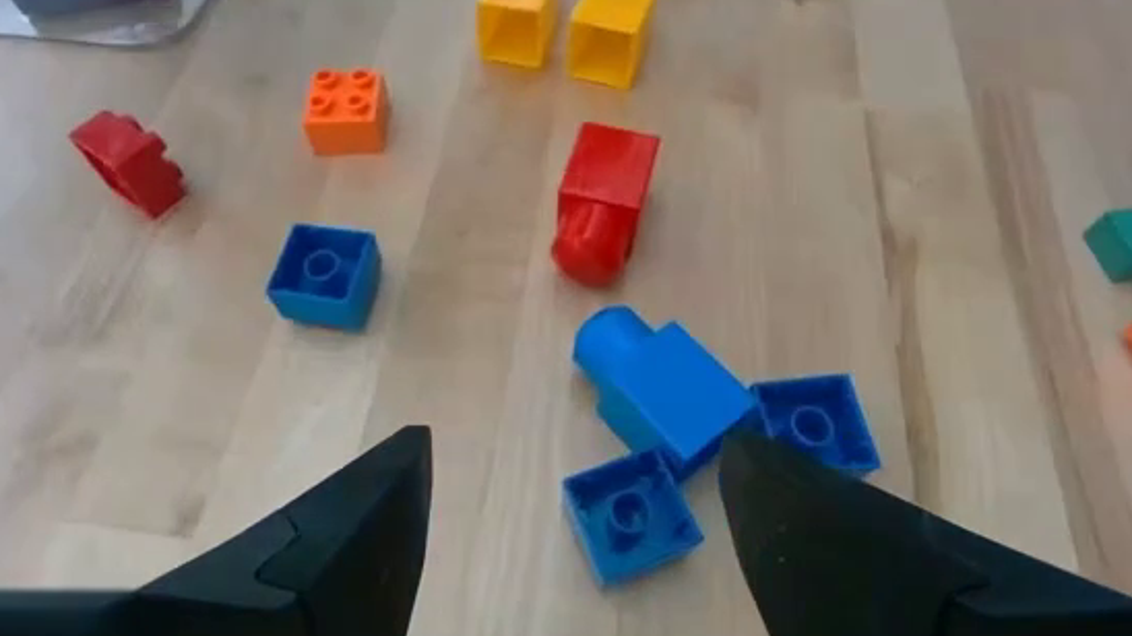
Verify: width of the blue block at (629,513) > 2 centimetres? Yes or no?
yes
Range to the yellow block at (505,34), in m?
Close to 0.314 metres.
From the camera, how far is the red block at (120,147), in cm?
I'd say 26.3 centimetres.
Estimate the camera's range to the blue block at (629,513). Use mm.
Looks like 201 millimetres.
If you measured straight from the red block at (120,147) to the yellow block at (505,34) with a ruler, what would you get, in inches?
About 6.9 inches apart.
